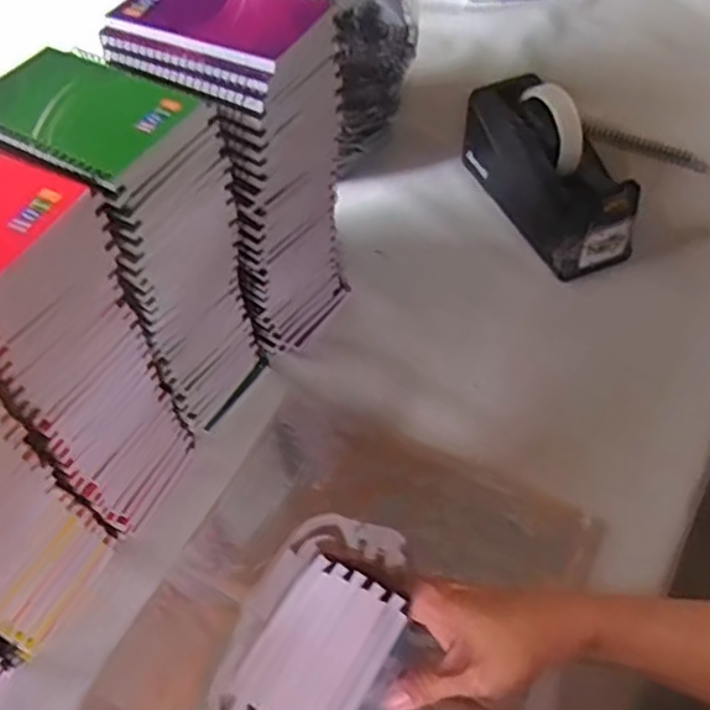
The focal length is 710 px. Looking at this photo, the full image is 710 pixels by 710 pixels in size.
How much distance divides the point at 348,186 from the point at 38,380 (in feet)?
1.432

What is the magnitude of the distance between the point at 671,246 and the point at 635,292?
0.074 m

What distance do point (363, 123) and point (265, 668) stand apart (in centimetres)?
50.6

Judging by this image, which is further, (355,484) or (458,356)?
(458,356)

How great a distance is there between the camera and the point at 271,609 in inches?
14.76

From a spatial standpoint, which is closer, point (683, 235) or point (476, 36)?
point (683, 235)

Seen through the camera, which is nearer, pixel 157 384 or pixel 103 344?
pixel 103 344

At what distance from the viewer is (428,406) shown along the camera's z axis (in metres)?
0.592

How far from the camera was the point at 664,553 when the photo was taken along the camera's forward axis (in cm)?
49.8

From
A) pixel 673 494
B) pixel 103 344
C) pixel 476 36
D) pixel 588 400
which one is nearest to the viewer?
pixel 103 344

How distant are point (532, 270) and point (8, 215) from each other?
46.4cm

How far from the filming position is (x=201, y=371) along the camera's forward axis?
1.785 ft

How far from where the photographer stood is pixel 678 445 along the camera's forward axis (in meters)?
0.559

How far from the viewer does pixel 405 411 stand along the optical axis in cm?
58.9

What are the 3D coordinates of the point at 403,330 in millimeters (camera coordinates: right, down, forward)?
(44, -22, 642)

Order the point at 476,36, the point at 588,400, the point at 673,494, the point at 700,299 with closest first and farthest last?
the point at 673,494 < the point at 588,400 < the point at 700,299 < the point at 476,36

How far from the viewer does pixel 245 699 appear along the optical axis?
348 mm

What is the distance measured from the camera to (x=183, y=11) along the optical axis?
44.9 cm

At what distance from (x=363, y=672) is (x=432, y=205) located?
1.603 feet

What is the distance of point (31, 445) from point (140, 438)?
114 mm

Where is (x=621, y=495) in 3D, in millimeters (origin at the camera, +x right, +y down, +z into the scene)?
(198, 104, 533)

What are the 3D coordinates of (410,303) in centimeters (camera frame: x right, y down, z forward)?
(5.1, -4.8, 66.2)

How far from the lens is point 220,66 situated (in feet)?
1.388
